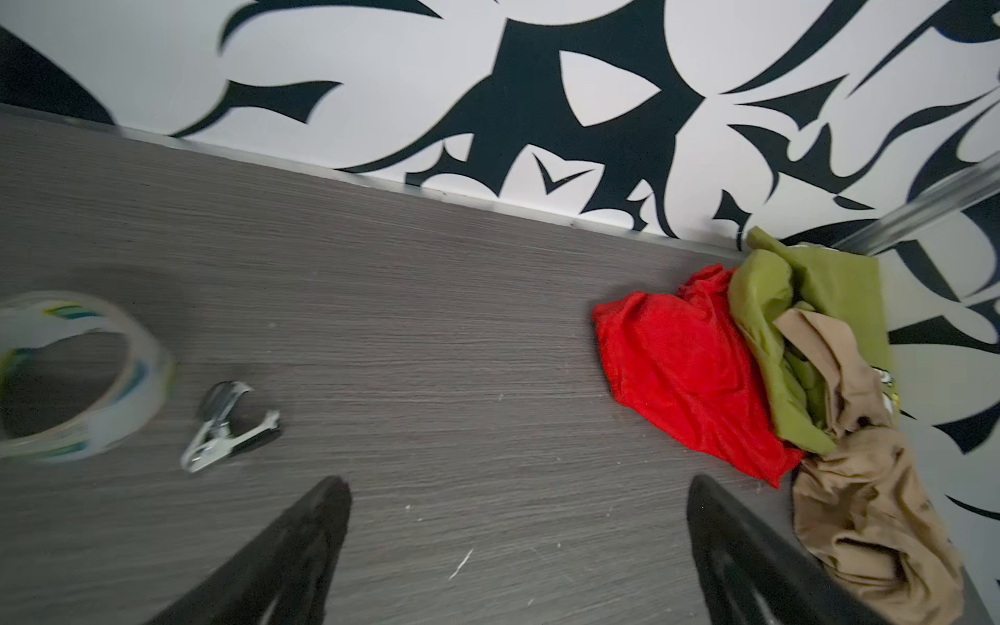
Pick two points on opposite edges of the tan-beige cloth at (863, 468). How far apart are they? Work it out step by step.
Actual size ≈ 13.9 cm
Opposite edges: (793, 500), (908, 449)
Size in pixels = √((908 − 793)² + (500 − 449)²) = 126 px
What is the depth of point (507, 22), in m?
0.30
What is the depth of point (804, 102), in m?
0.40
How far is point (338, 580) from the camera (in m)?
0.24
